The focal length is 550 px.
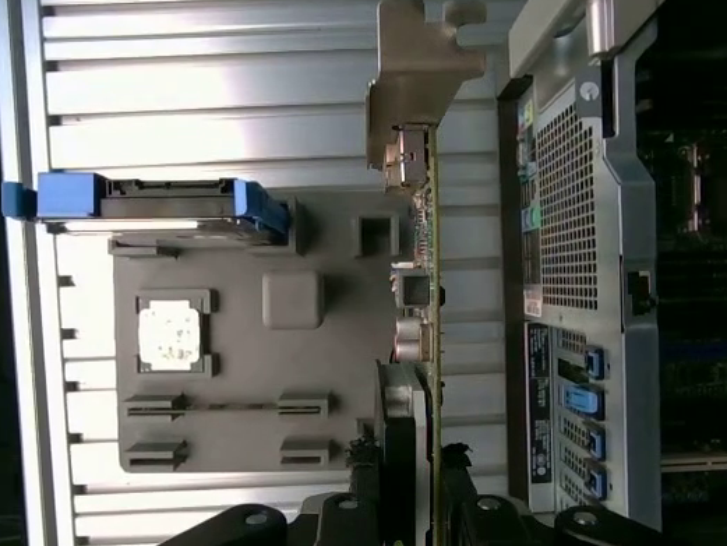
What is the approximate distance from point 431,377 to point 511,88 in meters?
0.291

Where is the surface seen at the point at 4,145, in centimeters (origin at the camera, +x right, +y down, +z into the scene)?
(-26.7, -9.4, 41.6)

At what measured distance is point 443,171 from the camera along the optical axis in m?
0.412

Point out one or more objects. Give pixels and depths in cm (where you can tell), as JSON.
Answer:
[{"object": "memory stick", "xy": [218, 407], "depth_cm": 39.6}, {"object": "processor chip", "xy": [168, 334], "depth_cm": 39.2}, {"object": "graphics card", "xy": [423, 239]}, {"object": "ribbed metal table", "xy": [210, 70], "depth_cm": 41.6}, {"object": "grey holder tray", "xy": [251, 365], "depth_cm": 40.8}, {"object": "computer case", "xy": [568, 239], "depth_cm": 31.2}]

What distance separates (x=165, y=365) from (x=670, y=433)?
0.372m

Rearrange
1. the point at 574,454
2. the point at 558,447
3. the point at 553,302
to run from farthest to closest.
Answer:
the point at 558,447 > the point at 574,454 > the point at 553,302

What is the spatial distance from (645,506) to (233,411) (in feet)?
0.869

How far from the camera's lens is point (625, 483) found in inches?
9.59

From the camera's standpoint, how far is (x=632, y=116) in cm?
26.0

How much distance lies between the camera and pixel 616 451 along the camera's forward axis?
25.2 cm

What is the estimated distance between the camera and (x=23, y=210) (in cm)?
25.5

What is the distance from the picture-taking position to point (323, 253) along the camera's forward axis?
410 mm

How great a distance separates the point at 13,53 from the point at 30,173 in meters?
0.088

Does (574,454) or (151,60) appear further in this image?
(151,60)

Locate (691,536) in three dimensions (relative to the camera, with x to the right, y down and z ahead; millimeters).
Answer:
(224, 180, 357)

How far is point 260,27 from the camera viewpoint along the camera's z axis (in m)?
0.416

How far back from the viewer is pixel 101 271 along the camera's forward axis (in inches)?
16.39
